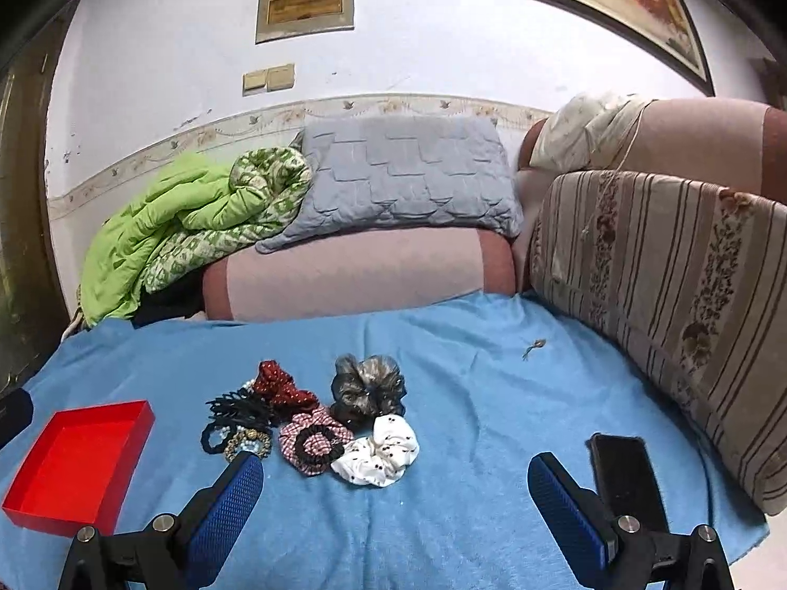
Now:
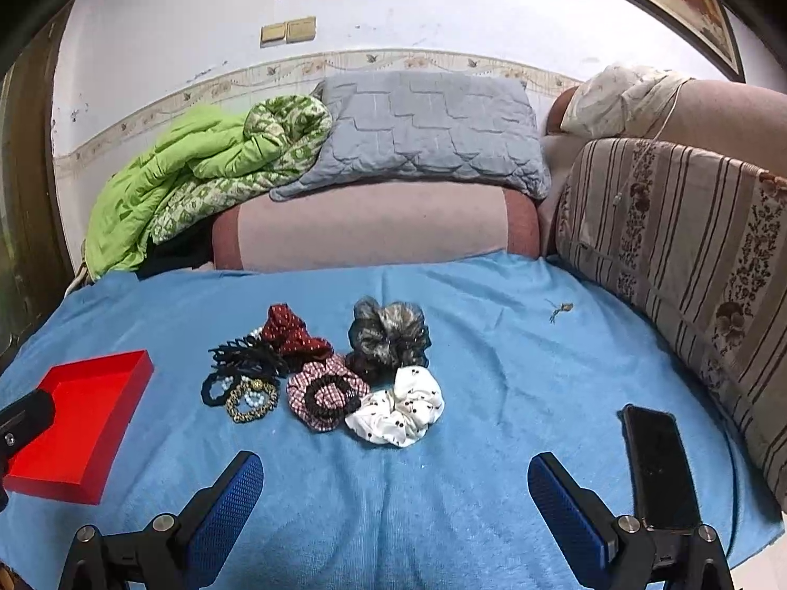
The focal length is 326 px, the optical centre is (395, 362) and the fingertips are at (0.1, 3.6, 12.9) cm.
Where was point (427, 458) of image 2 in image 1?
[405, 495]
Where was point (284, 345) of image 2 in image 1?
[274, 398]
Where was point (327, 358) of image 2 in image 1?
[313, 409]
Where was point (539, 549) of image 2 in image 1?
[508, 570]
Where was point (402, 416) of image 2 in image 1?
[381, 460]
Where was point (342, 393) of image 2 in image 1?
[328, 441]
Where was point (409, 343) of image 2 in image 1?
[387, 393]
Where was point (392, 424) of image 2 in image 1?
[372, 467]
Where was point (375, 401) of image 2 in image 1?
[356, 448]
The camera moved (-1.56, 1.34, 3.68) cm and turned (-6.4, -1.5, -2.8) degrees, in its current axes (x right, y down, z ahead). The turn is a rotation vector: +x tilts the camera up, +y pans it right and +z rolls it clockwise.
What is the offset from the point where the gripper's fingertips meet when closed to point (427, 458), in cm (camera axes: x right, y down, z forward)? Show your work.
Match in image 1: (405, 495)
Lens distortion: too large to triangulate
Depth: about 27.7 cm
Right of the camera: about 2.8 cm
Down from the camera: about 8.4 cm
Offset = (right, down, depth) - fingertips = (2.8, 8.4, 27.7) - (0.1, 3.6, 12.9) = (2.7, 4.8, 14.8) cm
Is that point where the fingertips would close? no
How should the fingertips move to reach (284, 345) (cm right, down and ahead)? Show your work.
Match in image 1: (274, 398)
Lens distortion: too large to triangulate
Depth: about 34.4 cm
Right of the camera: about -12.3 cm
Down from the camera: about -1.9 cm
Offset = (right, down, depth) - fingertips = (-12.3, -1.9, 34.4) - (0.1, 3.6, 12.9) = (-12.4, -5.5, 21.5) cm
Is that point where the fingertips would close? no
